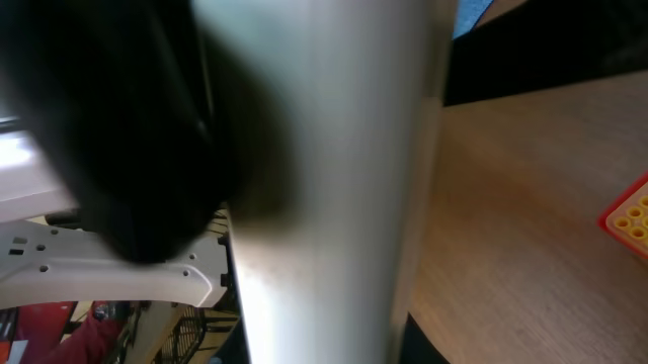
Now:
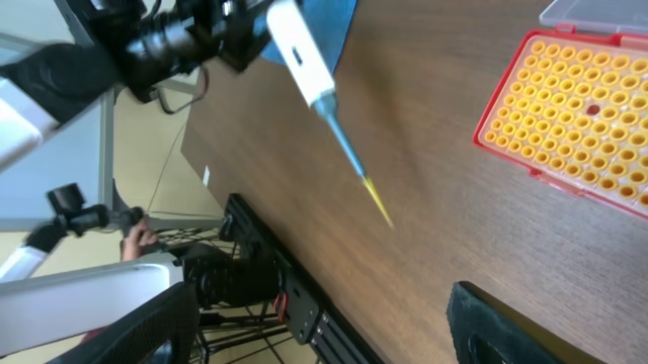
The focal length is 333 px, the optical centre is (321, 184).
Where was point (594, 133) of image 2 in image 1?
out of view
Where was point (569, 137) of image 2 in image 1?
out of view
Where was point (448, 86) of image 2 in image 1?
[562, 147]
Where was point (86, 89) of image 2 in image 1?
moved
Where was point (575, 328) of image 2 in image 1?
out of view
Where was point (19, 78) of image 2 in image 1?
moved
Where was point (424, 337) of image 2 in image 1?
out of view
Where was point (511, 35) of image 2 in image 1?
out of view
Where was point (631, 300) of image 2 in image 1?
out of view
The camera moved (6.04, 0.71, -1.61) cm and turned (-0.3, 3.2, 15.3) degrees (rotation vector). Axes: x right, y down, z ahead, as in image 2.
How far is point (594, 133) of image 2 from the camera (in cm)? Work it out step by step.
In image 1: out of view, so can't triangulate
Estimated depth ≈ 19.4 cm
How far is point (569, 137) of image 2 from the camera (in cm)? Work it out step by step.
In image 1: out of view, so can't triangulate
Estimated depth ≈ 20.2 cm
